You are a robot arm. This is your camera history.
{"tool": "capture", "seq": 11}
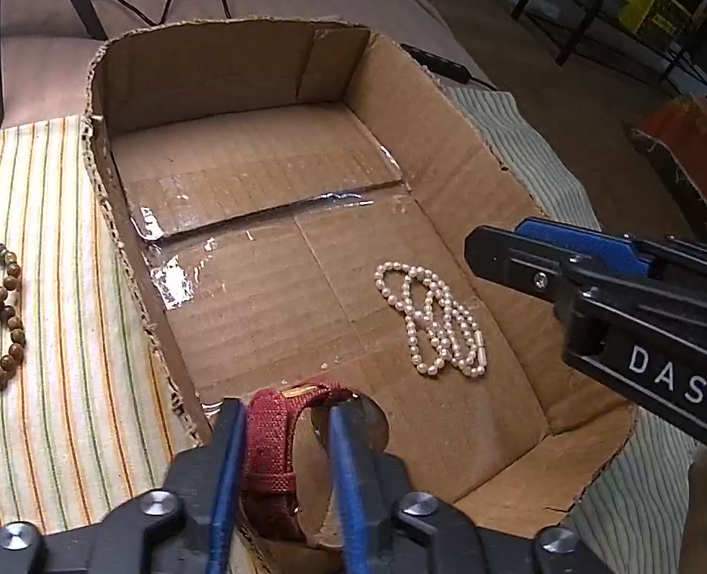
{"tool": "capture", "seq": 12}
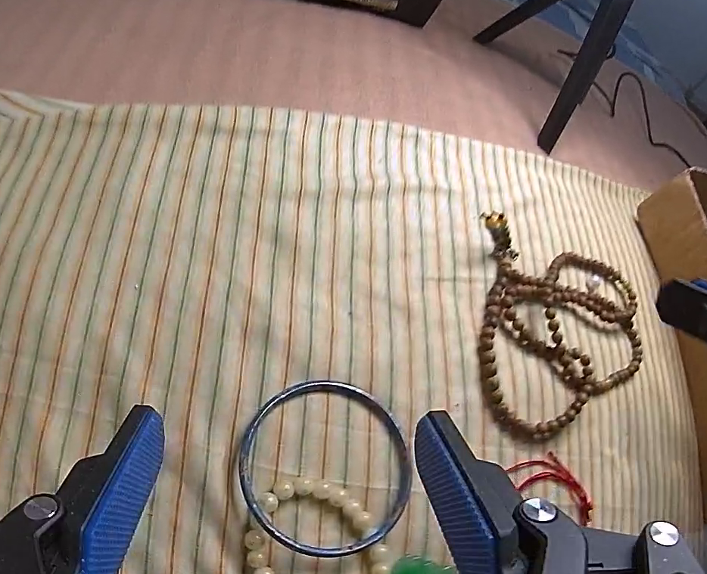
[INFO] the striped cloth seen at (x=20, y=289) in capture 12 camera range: 156 mm
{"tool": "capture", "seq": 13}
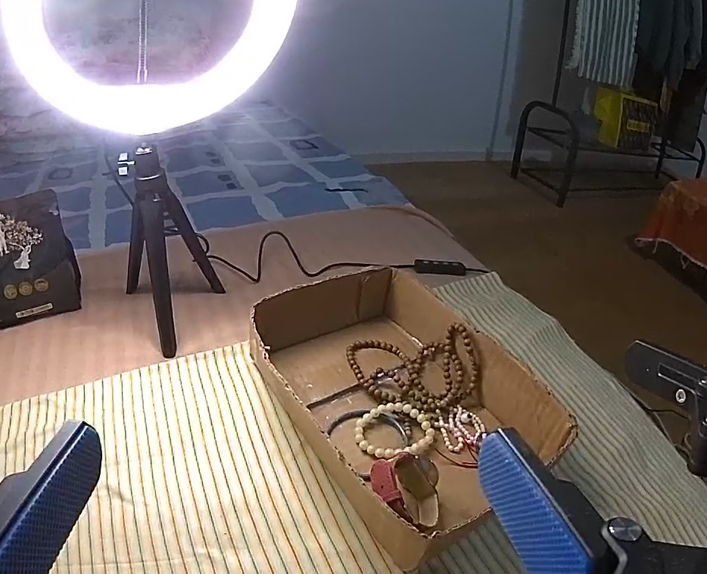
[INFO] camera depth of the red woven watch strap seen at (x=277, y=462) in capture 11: 122 mm
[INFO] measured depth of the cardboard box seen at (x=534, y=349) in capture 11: 228 mm
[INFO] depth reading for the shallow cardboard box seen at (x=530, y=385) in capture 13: 370 mm
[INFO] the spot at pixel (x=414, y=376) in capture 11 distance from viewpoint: 209 mm
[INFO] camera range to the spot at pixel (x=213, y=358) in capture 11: 184 mm
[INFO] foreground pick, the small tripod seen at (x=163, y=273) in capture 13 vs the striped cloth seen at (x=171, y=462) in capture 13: the striped cloth
